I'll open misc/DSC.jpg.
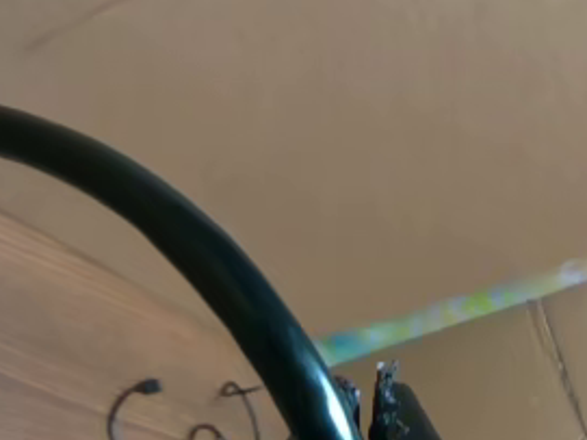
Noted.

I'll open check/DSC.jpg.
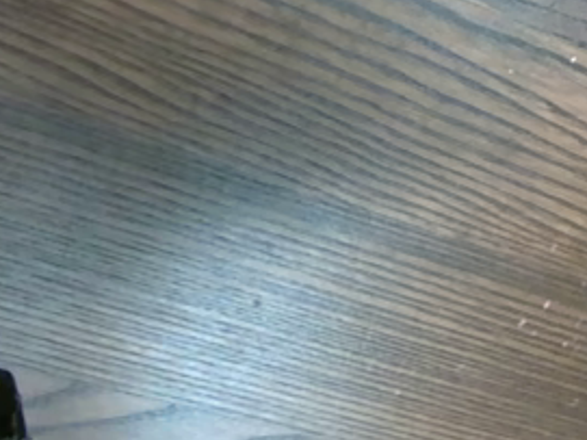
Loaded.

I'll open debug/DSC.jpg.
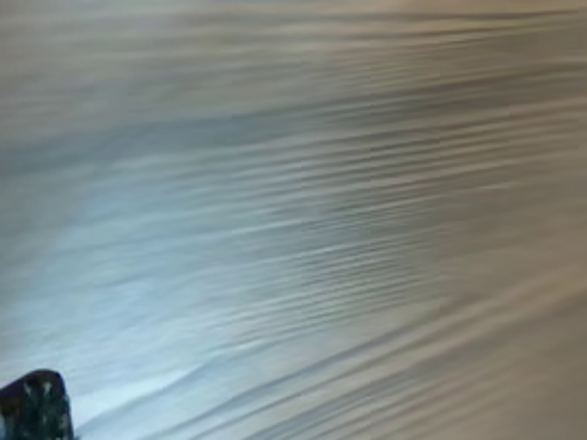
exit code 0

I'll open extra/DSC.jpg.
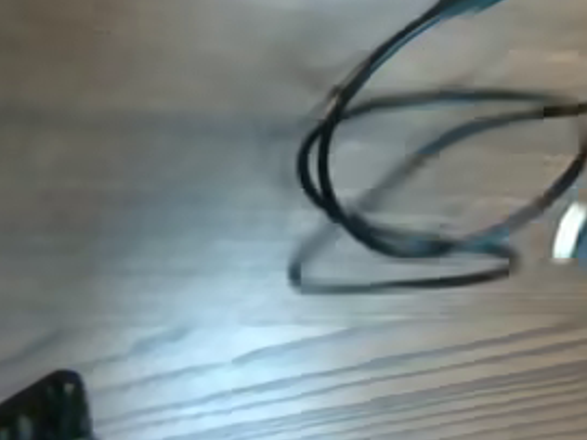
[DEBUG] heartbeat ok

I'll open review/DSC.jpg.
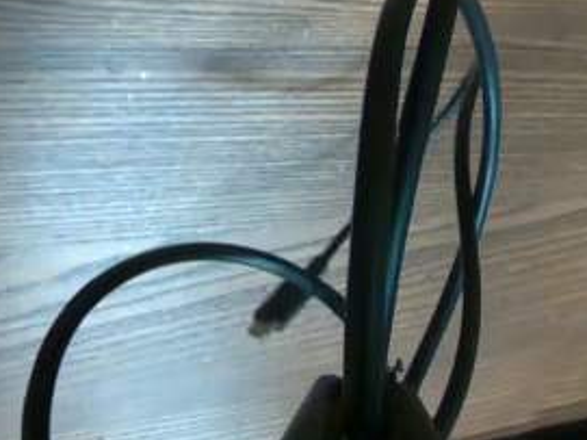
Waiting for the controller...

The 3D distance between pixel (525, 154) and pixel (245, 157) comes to 5.6 inches.
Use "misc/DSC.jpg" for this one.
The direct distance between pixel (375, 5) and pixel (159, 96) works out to 8.3 inches.
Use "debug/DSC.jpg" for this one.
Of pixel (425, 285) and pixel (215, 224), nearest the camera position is pixel (215, 224).
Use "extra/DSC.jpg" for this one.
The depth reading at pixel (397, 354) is 12.4 inches.
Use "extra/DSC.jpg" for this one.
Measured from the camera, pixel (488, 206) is 11.4 inches away.
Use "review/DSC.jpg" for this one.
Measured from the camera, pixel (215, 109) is 11.4 inches away.
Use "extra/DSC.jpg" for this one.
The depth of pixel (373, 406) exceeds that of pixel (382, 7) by 2.9 inches.
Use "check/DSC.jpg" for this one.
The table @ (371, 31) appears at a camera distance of 7.8 inches.
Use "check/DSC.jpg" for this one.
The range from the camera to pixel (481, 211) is 8.9 inches.
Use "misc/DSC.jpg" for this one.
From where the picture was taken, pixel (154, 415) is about 33.9 inches away.
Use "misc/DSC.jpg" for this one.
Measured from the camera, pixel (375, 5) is 22.4 inches away.
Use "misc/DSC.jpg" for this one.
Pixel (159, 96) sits 25.2 inches from the camera.
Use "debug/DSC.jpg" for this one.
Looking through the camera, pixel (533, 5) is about 9.3 inches away.
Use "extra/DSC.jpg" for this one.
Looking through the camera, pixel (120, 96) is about 10.1 inches away.
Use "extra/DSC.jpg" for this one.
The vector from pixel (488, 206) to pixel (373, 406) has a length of 4.2 inches.
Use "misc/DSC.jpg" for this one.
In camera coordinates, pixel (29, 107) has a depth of 25.1 inches.
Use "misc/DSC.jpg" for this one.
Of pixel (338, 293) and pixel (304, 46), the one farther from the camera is pixel (338, 293).
